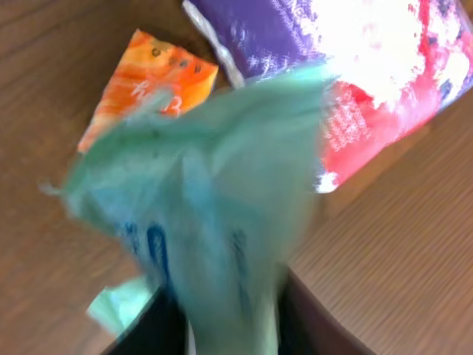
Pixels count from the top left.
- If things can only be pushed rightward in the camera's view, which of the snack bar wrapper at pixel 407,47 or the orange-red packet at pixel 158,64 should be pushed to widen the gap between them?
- the snack bar wrapper
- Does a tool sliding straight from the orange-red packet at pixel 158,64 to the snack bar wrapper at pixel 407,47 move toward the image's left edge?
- no
